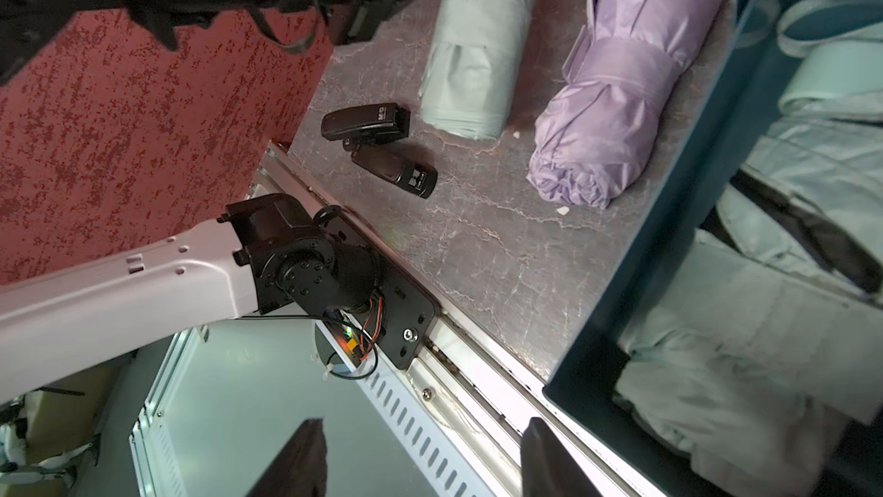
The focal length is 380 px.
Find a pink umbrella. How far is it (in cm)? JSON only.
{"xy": [651, 13], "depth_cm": 23.8}
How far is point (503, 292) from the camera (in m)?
0.320
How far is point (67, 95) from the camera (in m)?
0.432
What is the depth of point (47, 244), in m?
0.482
